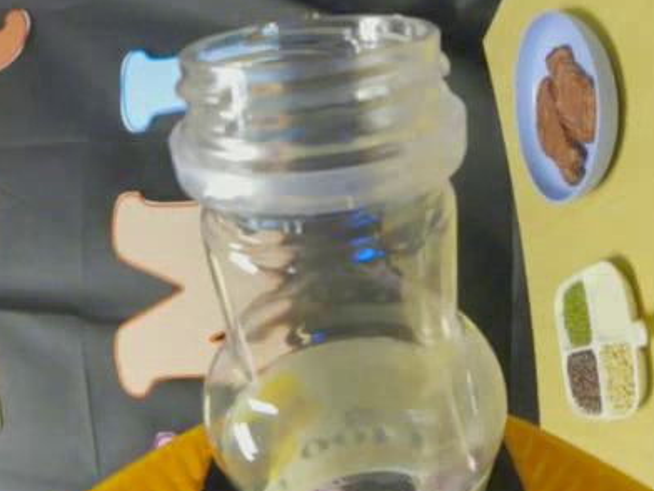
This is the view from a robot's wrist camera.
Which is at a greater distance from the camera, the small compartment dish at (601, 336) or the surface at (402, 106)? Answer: small compartment dish at (601, 336)
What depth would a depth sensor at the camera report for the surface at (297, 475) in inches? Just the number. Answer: 4.0
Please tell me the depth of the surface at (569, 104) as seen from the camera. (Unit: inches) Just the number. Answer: 20.0
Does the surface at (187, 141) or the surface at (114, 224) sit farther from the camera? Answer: surface at (114, 224)
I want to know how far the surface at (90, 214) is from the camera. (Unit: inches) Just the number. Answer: 35.6
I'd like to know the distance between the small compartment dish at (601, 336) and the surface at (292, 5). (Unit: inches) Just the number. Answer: 34.5
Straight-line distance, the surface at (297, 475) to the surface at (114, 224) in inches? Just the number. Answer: 34.0
